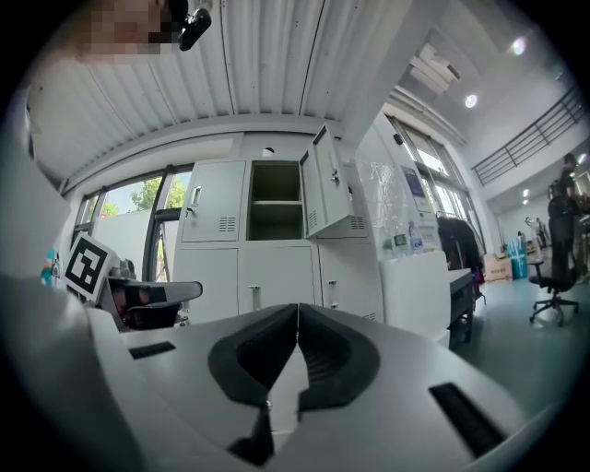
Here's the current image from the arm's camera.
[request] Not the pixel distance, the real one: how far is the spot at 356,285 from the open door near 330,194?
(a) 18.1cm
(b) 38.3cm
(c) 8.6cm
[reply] (b)
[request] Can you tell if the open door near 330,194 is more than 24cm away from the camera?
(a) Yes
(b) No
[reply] (a)
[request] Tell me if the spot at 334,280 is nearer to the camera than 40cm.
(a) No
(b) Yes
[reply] (a)
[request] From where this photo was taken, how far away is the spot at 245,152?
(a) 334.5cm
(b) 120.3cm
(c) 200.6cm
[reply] (b)
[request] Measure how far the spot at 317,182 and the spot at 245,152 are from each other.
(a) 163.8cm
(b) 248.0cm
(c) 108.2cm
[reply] (c)
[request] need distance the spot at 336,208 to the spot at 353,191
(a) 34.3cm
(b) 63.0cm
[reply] (a)
